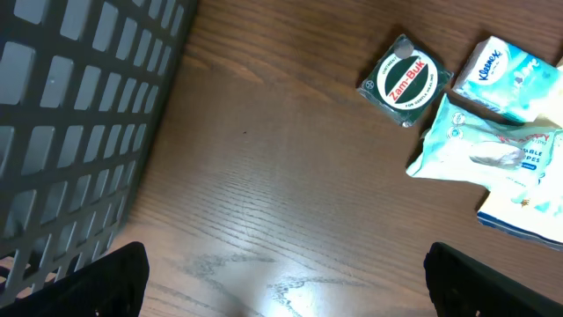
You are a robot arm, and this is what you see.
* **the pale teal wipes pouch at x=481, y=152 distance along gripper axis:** 164 millimeters
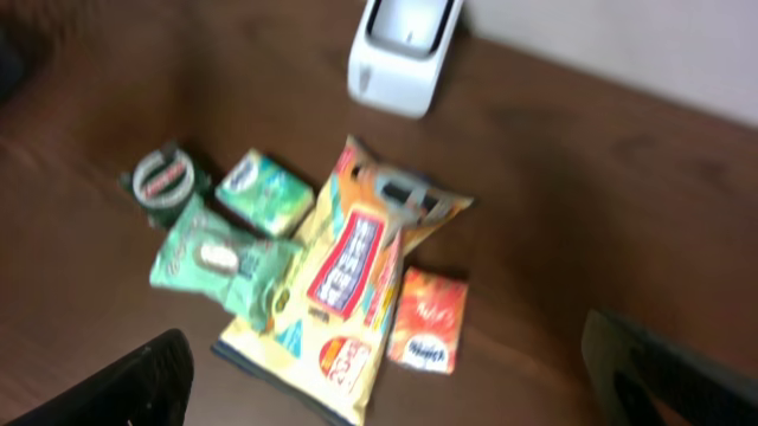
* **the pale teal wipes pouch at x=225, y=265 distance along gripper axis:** 191 millimeters
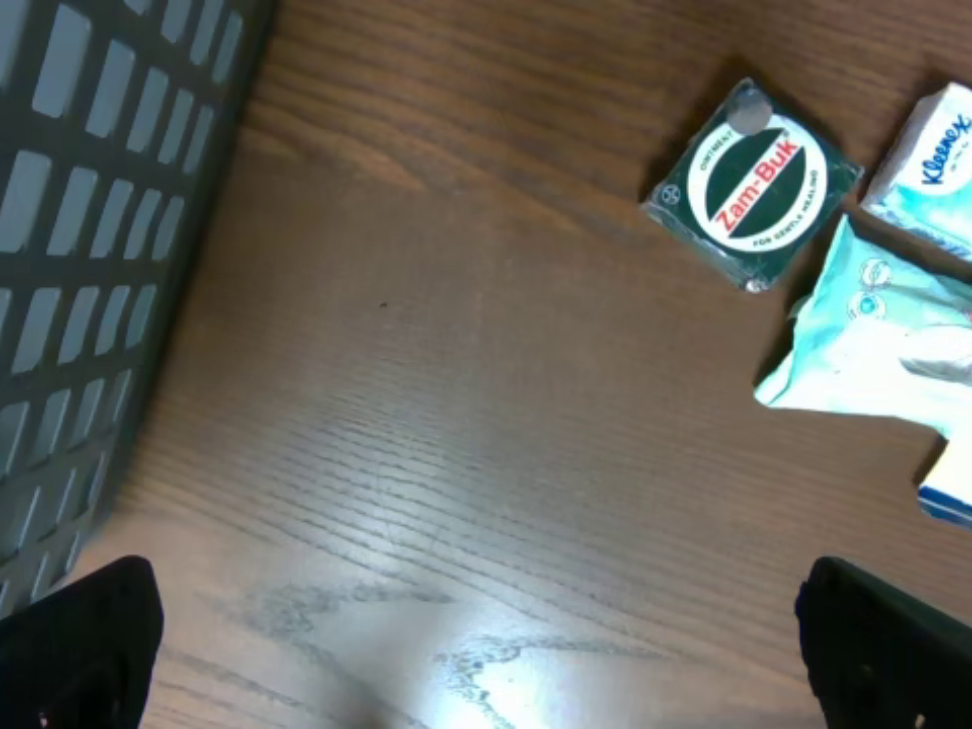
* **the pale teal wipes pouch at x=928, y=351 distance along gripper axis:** 164 millimeters
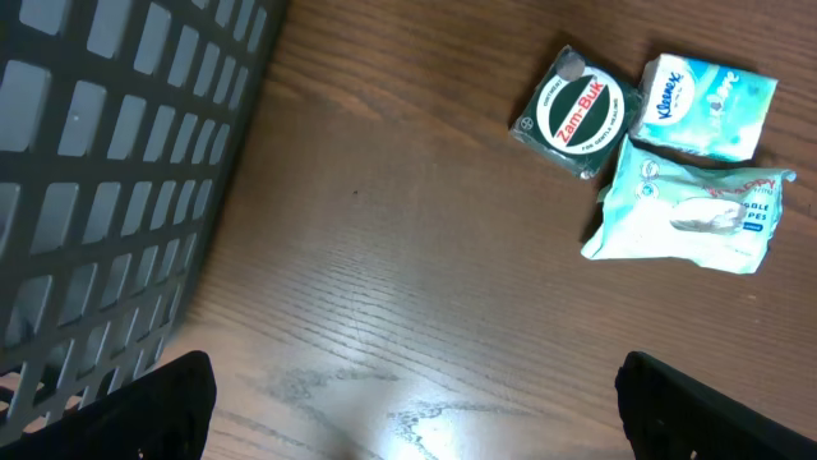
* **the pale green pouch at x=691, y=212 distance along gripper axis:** 167 millimeters
